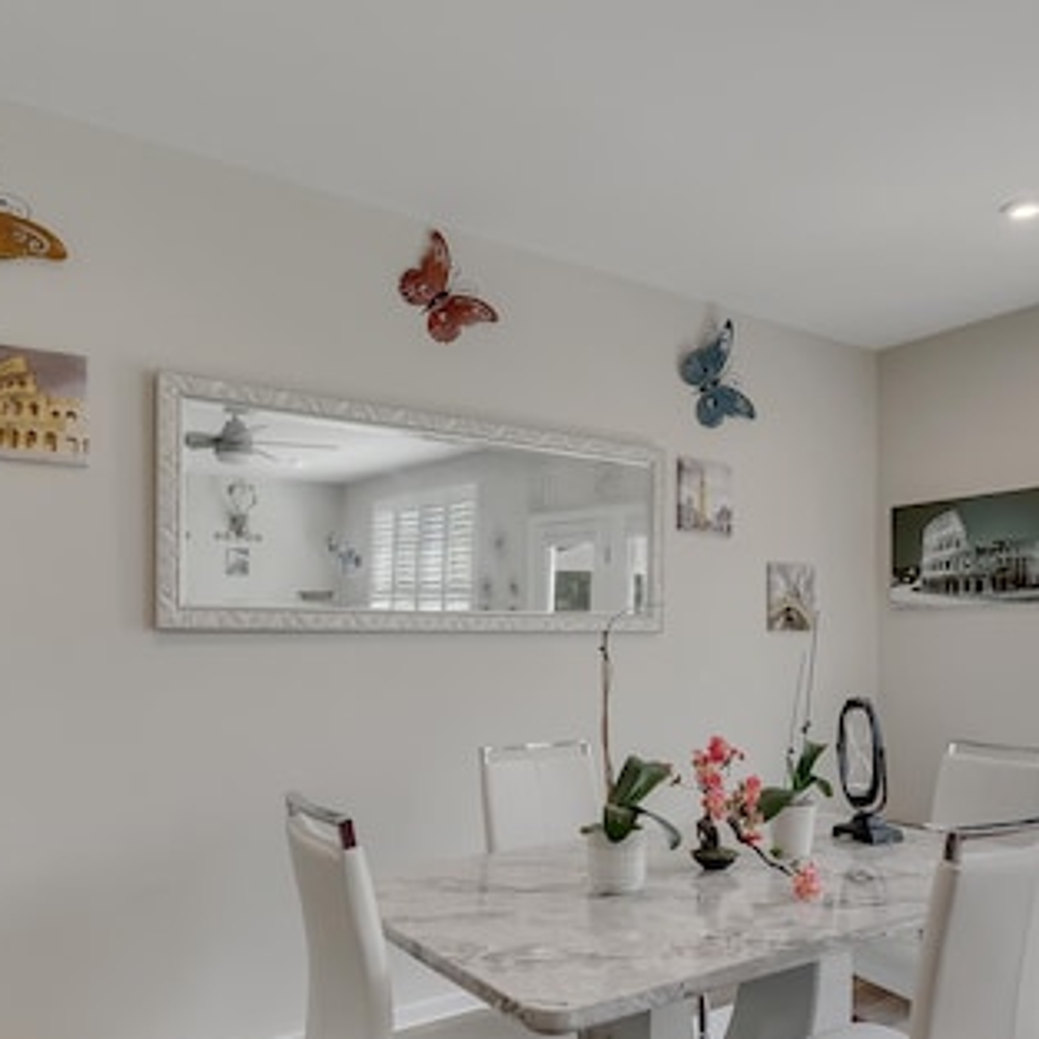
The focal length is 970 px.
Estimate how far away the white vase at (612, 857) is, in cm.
208.4
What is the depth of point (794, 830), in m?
2.320
